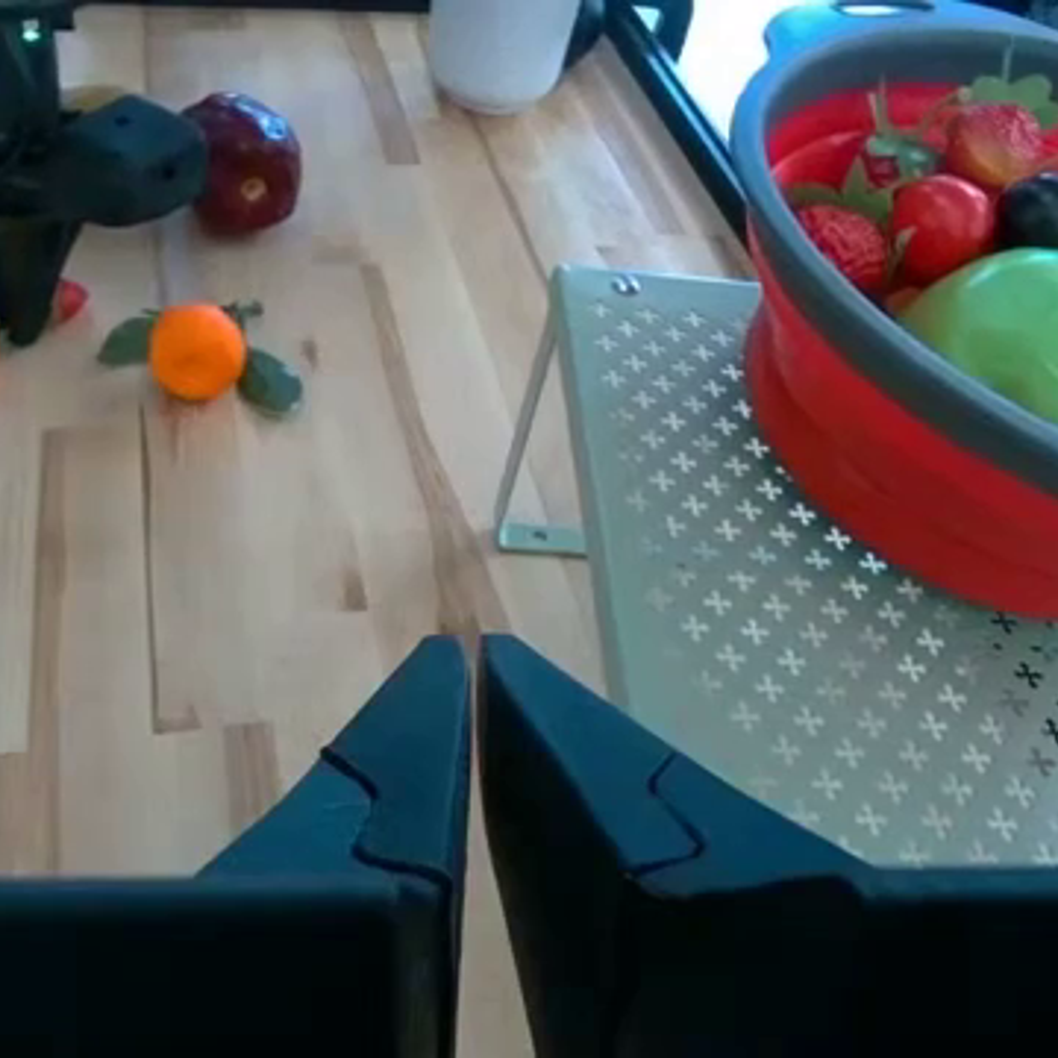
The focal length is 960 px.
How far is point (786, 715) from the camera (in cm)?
22.3
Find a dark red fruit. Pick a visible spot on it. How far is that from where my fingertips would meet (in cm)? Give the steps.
Where the fingertips would meet: pixel (489, 691), depth ≈ 10.9 cm
Dark red fruit: pixel (245, 160), depth ≈ 48.8 cm
Ahead = object depth − fingertip depth = 48.8 − 10.9 = 37.9 cm
Right of the fingertips ≈ -8.8 cm
Down from the fingertips ≈ -20.7 cm
Total distance = √(ahead² + right² + down²) = √(37.9² + (-8.8)² + (-20.7)²) = 44.1 cm
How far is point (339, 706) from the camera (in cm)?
36.1
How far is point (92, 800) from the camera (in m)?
0.329
